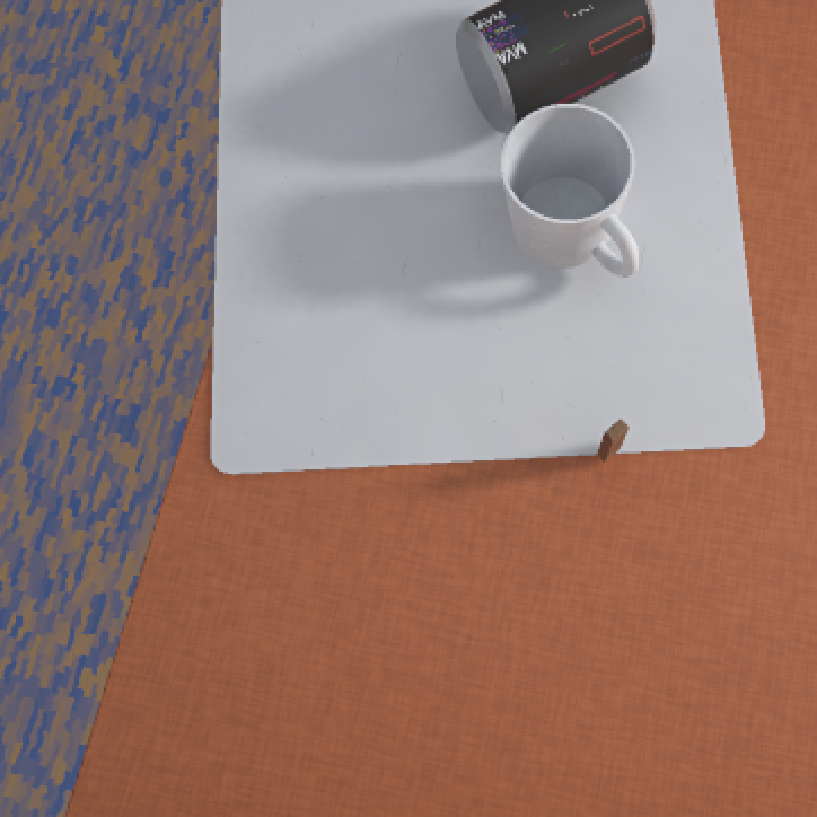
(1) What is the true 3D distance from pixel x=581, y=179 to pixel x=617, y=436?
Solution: around 20 centimeters
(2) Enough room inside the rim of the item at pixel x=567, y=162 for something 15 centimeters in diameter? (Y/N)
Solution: N
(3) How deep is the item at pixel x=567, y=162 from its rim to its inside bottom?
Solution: around 7 centimeters
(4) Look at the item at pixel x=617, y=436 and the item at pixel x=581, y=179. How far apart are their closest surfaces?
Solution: around 10 centimeters
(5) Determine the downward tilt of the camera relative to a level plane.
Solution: around 71 deg
